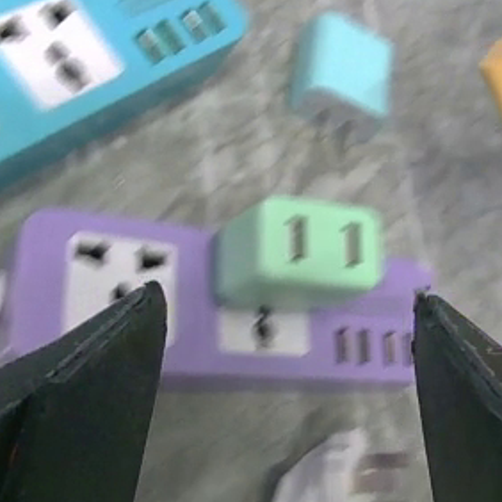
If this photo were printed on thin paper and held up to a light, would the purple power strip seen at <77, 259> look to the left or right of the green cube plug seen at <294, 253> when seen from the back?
Right
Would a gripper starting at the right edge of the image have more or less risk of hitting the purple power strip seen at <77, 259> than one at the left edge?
Less
